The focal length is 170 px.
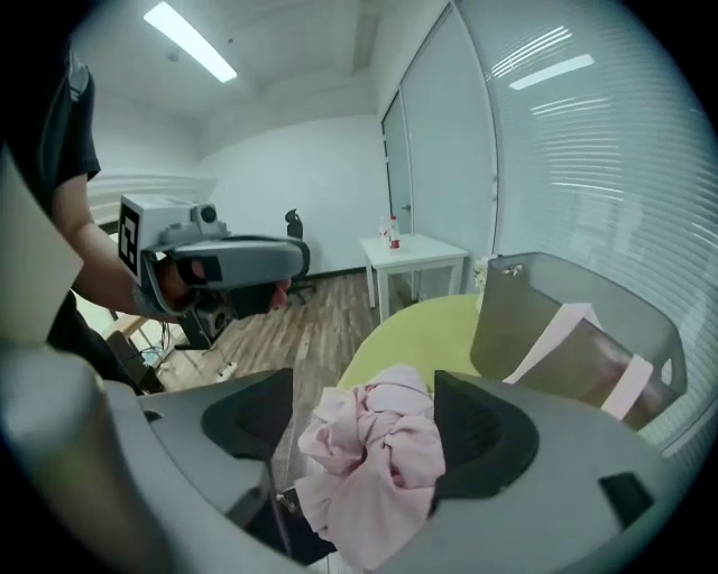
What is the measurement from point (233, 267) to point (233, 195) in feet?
10.365

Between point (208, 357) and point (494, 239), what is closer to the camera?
point (494, 239)

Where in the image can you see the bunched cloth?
(376, 448)

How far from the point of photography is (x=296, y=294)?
7.266 ft

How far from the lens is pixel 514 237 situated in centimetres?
60.8

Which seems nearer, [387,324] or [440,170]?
[387,324]

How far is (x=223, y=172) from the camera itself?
194.1 centimetres

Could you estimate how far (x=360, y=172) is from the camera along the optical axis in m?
2.232

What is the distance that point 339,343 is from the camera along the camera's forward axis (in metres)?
1.441

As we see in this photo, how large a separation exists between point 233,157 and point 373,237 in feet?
8.532

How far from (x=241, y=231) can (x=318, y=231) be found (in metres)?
1.292

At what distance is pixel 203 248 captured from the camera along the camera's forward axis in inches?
3.42

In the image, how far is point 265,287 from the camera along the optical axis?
15.8 cm

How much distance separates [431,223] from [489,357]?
132.7 cm

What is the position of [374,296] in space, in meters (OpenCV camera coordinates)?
(0.155, 0.096, 1.946)

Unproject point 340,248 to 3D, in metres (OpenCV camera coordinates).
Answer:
(-0.327, -0.647, 2.694)

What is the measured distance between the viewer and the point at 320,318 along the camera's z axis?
1.805m

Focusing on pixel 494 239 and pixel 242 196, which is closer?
pixel 494 239
